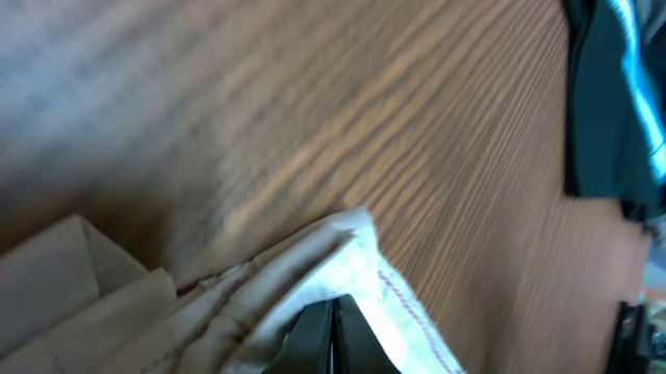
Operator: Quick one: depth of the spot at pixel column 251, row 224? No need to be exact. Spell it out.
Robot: one hundred five millimetres
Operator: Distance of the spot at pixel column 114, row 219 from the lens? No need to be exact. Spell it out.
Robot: eighty-three millimetres
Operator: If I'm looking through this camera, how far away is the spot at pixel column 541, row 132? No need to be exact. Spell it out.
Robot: two hundred thirty-two millimetres
